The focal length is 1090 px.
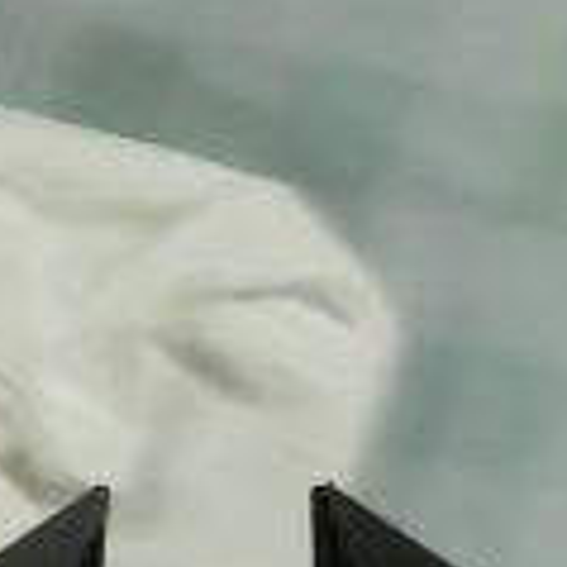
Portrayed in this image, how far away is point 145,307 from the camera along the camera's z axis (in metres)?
0.362

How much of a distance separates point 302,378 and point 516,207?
0.282ft

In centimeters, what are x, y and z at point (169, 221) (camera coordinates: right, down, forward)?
(-3.8, -2.1, 36.2)

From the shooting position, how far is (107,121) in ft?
1.214

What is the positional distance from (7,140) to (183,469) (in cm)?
12.9

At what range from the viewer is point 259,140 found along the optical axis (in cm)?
35.8

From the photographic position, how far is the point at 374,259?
1.154ft

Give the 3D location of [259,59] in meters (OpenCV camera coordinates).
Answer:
(-0.008, -0.073, 0.356)

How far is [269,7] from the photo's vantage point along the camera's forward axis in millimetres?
354

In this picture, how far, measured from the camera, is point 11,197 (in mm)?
375

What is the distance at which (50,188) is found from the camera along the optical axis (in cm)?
37.2

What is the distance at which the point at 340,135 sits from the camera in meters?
0.352

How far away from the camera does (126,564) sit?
36.8 cm

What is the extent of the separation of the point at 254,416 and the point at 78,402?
6.1 cm

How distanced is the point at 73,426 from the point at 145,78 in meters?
0.121

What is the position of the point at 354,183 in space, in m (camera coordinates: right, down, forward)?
(0.023, -0.032, 0.351)

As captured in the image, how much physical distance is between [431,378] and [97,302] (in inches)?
4.47

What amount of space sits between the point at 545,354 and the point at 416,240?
0.053m
